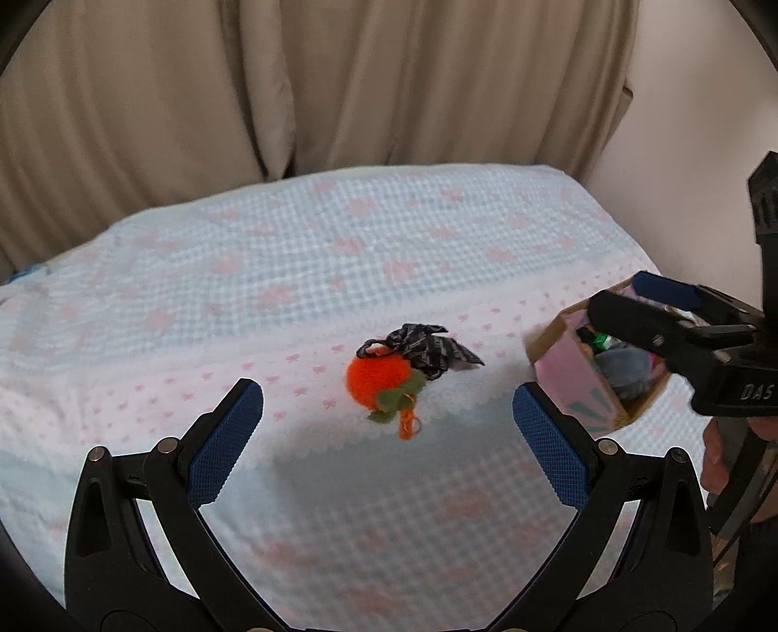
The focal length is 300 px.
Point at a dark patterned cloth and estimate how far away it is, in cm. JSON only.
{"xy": [428, 352], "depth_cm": 34.4}
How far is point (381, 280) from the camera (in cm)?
45.7
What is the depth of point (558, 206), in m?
0.674
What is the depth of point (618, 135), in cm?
70.0
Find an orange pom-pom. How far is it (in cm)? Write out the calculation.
Position in the image: (368, 376)
Endpoints: (351, 396), (397, 353)
Span in the image = √((397 − 351)² + (396 − 353)²) = 63 px
Actual span ≈ 7.0 cm
Distance = focal length × actual span / span in the image = 300 × 7.0 / 63 = 33.3 cm
